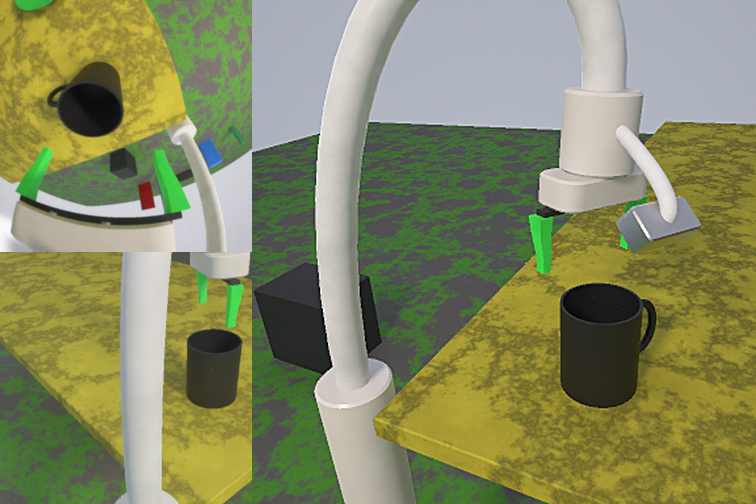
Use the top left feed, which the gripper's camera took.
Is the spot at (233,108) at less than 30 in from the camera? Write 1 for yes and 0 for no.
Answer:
0
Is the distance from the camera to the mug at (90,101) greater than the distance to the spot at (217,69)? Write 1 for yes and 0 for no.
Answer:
0
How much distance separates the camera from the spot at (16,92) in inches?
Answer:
8.0 in
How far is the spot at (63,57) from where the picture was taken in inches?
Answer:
7.1 in
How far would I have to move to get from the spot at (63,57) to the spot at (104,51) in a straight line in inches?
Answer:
3.2 in
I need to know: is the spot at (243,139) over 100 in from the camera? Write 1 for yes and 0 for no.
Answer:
0
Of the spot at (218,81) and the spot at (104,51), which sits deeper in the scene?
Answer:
the spot at (218,81)
